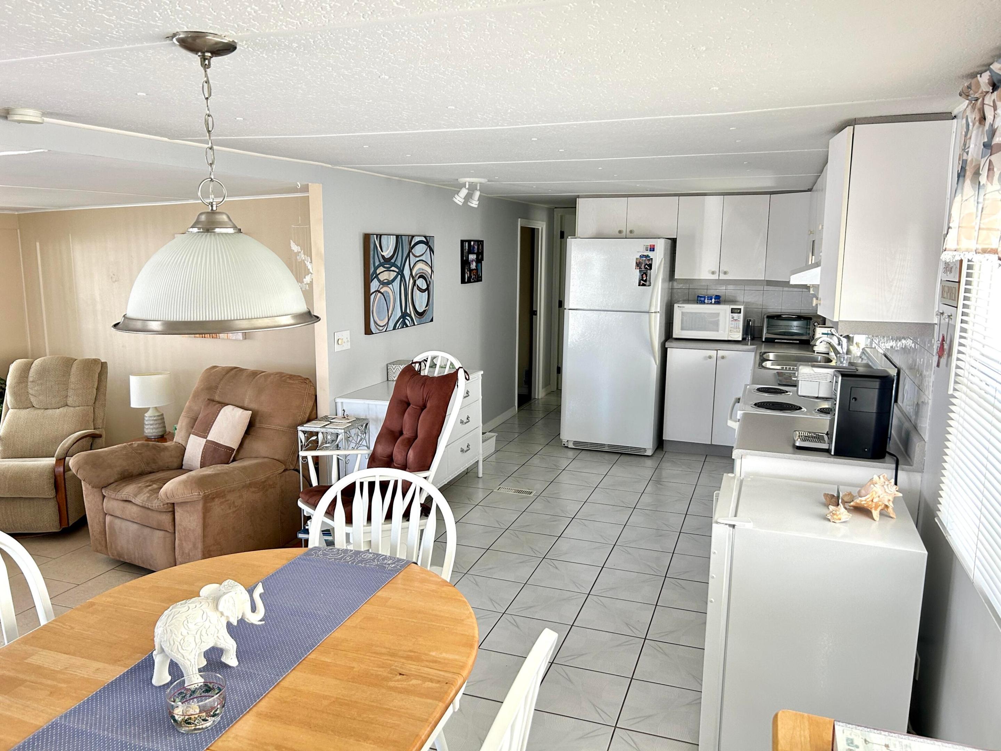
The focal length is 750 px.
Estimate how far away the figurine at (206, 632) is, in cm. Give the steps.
Opposite edges: (156, 623), (262, 623)
True size ≈ 23.9 cm
Size in the image = 262 − 156 = 106 px
Distance = focal length × true size ÷ size in the image = 750 × 23.9 ÷ 106 = 169.1 cm
